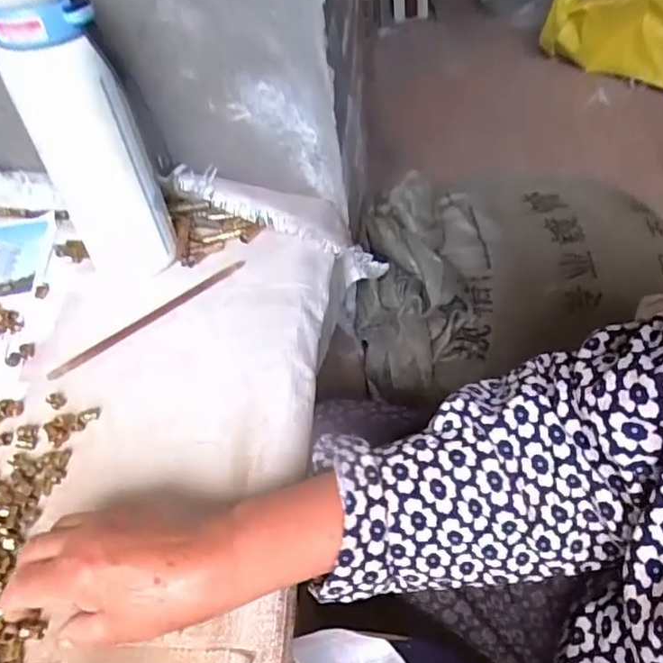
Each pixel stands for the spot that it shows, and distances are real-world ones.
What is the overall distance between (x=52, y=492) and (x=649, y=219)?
35.18 inches

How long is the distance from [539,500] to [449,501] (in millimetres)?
50

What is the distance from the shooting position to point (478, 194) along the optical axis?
3.213 feet

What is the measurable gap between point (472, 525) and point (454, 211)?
0.677m

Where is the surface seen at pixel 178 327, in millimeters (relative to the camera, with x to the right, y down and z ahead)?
(-125, -1, 522)

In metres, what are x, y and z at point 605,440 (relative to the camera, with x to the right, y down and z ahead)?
(0.136, 0.054, 0.288)

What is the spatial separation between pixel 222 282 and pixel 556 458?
13.20 inches

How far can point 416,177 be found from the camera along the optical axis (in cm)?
89.0

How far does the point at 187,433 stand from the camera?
1.449 feet

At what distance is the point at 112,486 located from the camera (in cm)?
42.2

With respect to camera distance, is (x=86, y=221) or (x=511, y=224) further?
(x=511, y=224)

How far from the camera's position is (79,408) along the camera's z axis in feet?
1.548

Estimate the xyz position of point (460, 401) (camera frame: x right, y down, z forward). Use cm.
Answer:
(7.4, 4.0, 33.9)

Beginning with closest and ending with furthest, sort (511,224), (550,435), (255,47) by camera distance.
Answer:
1. (550,435)
2. (255,47)
3. (511,224)

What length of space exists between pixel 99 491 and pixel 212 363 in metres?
0.123

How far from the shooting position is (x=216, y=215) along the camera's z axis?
60.5 cm

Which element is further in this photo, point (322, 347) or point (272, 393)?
point (322, 347)

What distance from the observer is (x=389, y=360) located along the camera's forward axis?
779 millimetres

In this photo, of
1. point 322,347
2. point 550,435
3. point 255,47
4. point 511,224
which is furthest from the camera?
point 511,224

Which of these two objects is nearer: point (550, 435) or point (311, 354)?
point (550, 435)

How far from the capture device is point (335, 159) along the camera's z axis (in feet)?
1.979

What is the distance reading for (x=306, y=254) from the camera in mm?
558

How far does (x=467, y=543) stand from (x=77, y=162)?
39.6 cm
